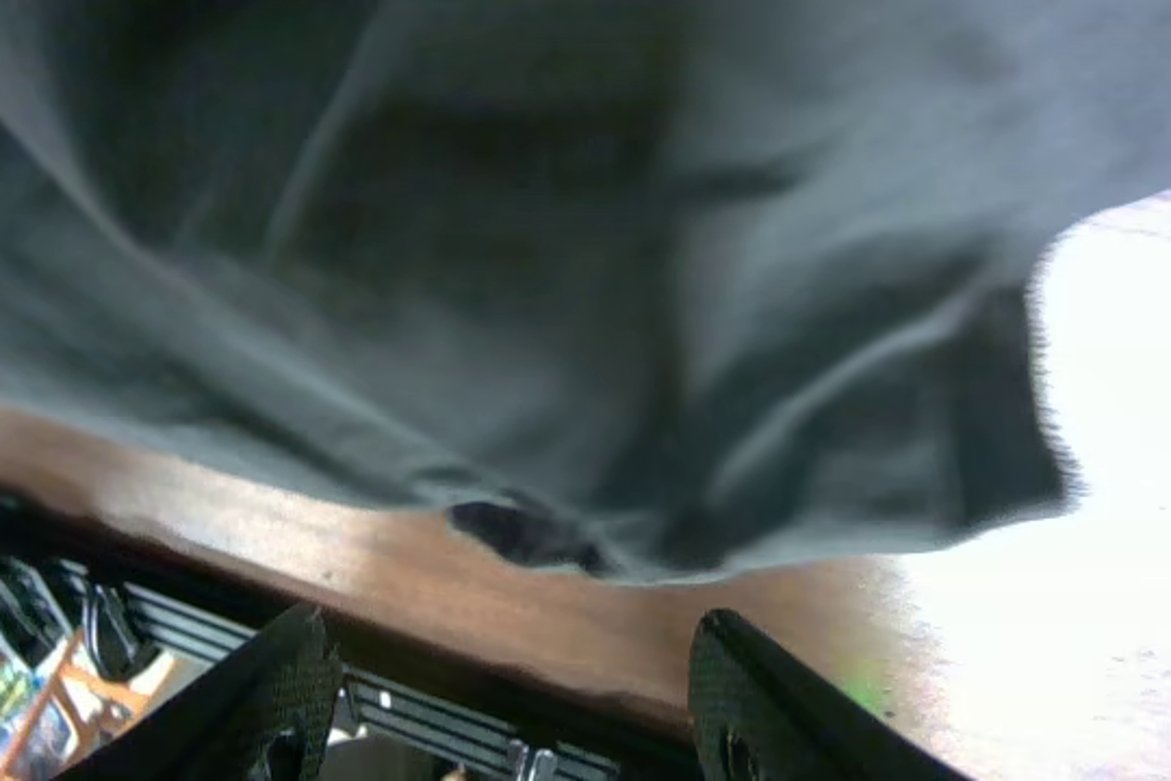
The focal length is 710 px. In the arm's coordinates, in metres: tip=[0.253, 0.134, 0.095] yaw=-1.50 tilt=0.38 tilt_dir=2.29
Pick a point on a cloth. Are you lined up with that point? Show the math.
Cloth: pixel (562, 261)
Going straight down, the gripper lands at: (645, 279)
Offset right in the picture ~ -0.018 m
Offset up in the picture ~ 0.009 m
Picture right, in the arm's axes = (cos(yaw), sin(yaw)) = (cos(-1.50), sin(-1.50)) = (0.071, -0.997)
Picture up, in the arm's axes = (-sin(yaw), cos(yaw)) = (0.997, 0.071)
Move = offset right * picture right + offset up * picture up = -0.018 * (0.071, -0.997) + 0.009 * (0.997, 0.071) = (0.008, 0.019) m
New position = tip + move = (0.253, 0.134) + (0.008, 0.019) = (0.261, 0.153) m
Distance to move = sqrt(0.008**2 + 0.019**2) = 0.021 m
Lined up (within 0.02 m)? 0.021 >= 0.02, so no
